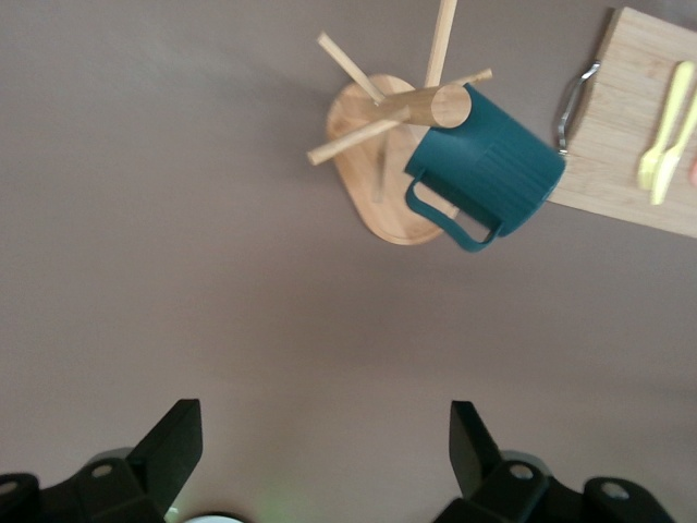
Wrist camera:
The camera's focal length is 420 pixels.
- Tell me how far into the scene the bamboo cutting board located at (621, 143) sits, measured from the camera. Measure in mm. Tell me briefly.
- Somewhere near 553 millimeters.
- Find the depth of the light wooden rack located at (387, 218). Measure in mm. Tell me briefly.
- Depth: 550 millimeters.
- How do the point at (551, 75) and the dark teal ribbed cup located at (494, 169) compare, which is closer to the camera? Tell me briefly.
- The dark teal ribbed cup located at (494, 169) sits closer.
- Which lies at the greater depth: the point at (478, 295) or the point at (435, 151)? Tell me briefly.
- That's the point at (478, 295).
